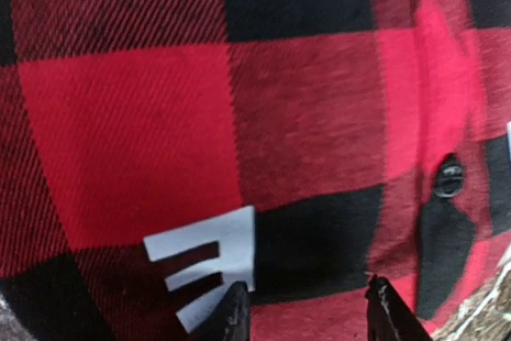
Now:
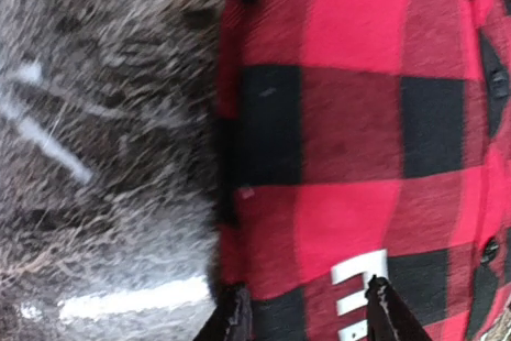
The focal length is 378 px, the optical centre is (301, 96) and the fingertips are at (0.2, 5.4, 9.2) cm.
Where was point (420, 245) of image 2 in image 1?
[321, 182]
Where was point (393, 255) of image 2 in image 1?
[272, 207]
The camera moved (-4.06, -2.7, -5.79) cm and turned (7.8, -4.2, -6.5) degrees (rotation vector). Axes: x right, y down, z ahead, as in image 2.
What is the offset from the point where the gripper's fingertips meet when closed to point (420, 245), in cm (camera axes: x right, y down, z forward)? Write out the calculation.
Same point in image 1: (321, 182)
Lens distortion: too large to triangulate
Depth ≈ 14.3 cm
Right of the camera ≈ 4.9 cm
Down from the camera ≈ 6.2 cm
From the fingertips = (right, down, depth) - fingertips = (4.9, 6.2, 14.3) - (0.2, 5.4, 9.2) = (4.7, 0.8, 5.1) cm
Between the fingers? no
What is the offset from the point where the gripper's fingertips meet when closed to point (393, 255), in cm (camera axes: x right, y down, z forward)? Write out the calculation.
Same point in image 1: (272, 207)
Lens distortion: too large to triangulate
Depth ≈ 13.8 cm
Right of the camera ≈ 3.7 cm
Down from the camera ≈ 6.3 cm
From the fingertips = (right, down, depth) - fingertips = (3.7, 6.3, 13.8) - (0.2, 5.4, 9.2) = (3.5, 0.9, 4.6) cm
Between the fingers? no
